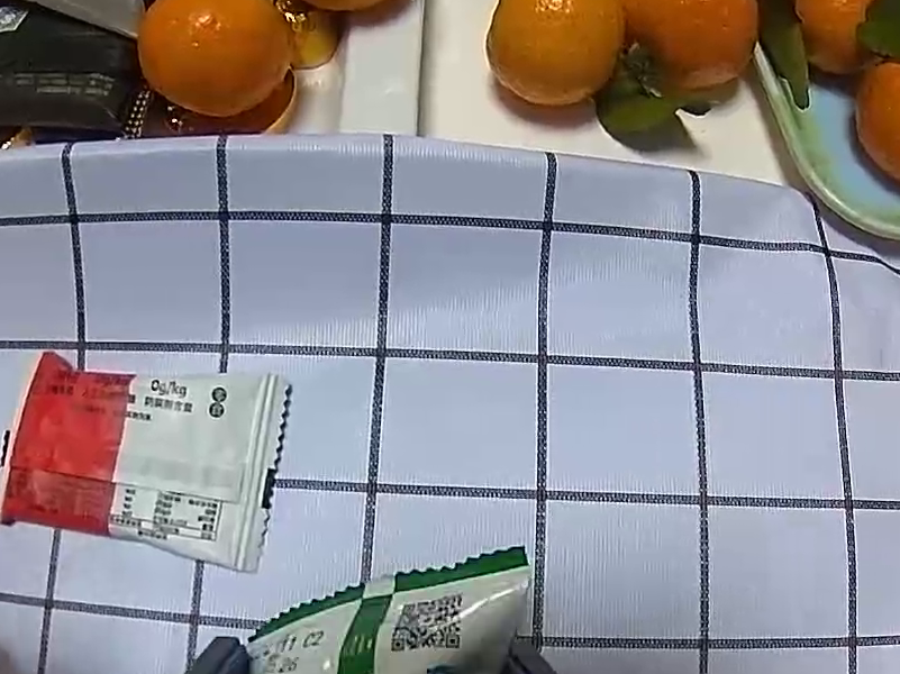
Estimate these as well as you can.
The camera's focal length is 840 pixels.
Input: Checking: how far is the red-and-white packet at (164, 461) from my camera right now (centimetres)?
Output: 20.2 cm
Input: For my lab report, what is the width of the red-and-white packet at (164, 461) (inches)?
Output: 1.6 in
